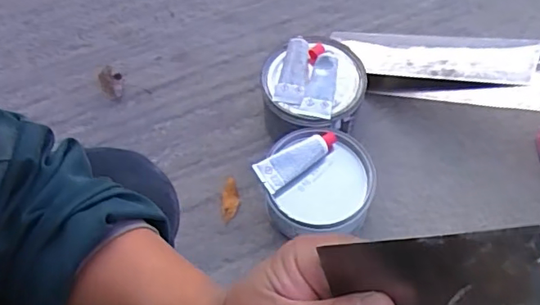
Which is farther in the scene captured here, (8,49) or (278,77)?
(8,49)

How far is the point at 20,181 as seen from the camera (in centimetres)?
36.7

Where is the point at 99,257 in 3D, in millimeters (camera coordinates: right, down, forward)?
(-109, 66, 347)

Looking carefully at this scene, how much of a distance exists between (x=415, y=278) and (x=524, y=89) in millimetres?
616

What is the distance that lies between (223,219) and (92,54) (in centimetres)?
39.5

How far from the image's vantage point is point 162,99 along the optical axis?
0.915 m

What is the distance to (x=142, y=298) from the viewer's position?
1.053 feet

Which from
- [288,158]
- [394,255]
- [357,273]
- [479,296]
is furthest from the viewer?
[288,158]

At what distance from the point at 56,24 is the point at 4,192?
72.5 cm

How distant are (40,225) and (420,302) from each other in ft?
0.825

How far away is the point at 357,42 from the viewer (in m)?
0.928

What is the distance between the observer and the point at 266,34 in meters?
0.970

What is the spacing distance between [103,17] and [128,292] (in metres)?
0.787

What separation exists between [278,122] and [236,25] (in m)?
0.264

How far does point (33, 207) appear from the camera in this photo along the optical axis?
0.363 meters

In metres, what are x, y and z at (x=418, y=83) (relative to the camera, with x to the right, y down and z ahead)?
(0.229, -0.107, 0.840)

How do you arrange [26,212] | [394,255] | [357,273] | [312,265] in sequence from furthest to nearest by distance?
[26,212] → [312,265] → [357,273] → [394,255]

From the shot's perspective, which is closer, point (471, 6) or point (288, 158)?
point (288, 158)

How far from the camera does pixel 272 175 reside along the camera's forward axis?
0.734 m

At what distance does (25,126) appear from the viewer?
0.397 m

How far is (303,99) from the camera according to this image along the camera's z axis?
0.785 metres

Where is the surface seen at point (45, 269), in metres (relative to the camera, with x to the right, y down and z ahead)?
(-0.148, 0.077, 0.359)

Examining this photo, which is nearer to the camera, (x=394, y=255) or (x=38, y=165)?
(x=394, y=255)
